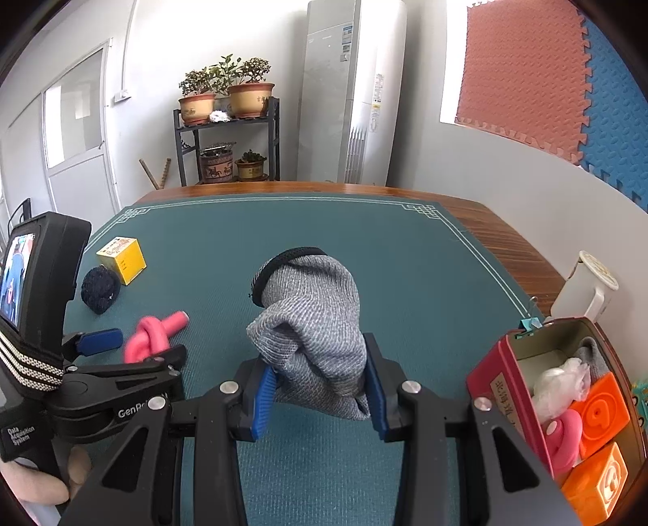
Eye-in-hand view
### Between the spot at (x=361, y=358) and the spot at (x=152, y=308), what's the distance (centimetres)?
23.1 centimetres

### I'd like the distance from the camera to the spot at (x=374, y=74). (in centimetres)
84.0 centimetres

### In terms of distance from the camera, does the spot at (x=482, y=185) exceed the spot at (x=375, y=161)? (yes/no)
No

